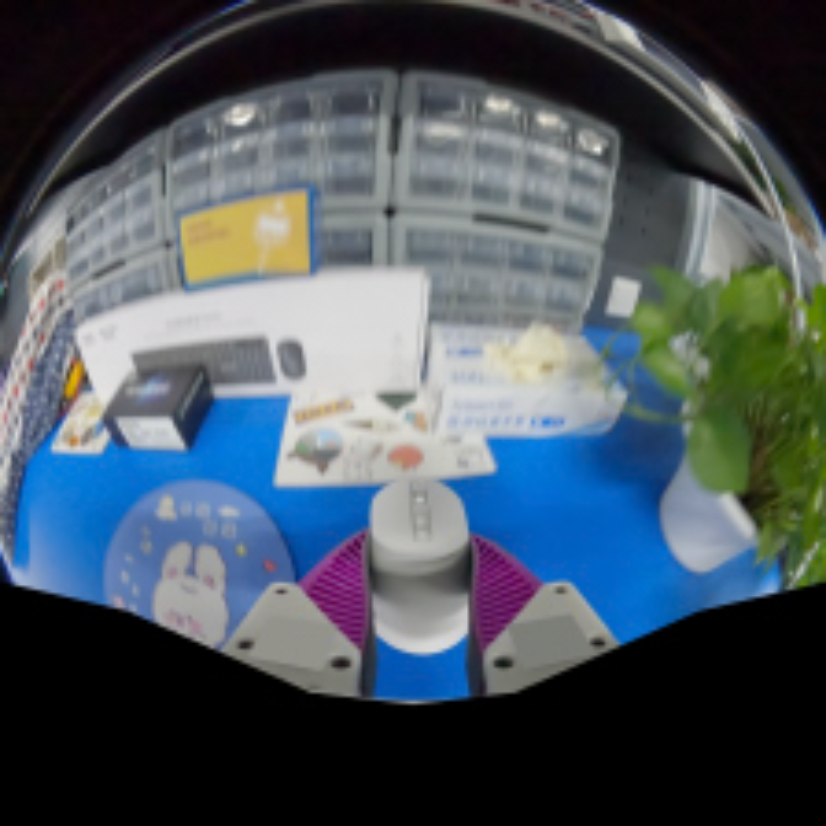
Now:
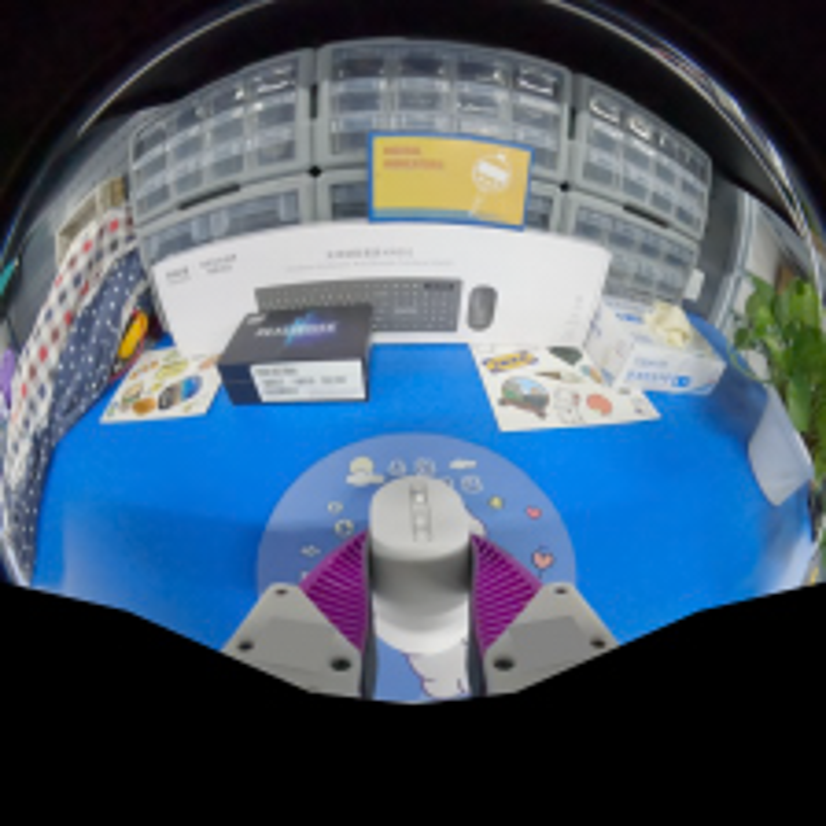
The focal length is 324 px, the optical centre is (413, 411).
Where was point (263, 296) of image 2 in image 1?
[136, 358]
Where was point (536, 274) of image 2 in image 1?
[338, 320]
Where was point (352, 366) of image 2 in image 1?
[167, 423]
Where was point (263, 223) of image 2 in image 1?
[140, 292]
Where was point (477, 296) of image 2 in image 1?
[284, 349]
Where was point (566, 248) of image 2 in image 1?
[367, 286]
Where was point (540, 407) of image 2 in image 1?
[326, 461]
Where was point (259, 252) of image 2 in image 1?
[128, 324]
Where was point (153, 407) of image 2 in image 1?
[78, 442]
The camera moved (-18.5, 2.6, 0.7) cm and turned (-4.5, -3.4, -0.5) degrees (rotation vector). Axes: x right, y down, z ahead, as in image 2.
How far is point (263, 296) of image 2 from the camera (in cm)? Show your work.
Match in image 1: (136, 358)
Lens distortion: too large to triangulate
Depth by eye ~ 30.2 cm
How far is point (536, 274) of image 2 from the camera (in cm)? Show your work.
Match in image 1: (338, 320)
Lens distortion: too large to triangulate
Depth by eye ~ 29.8 cm
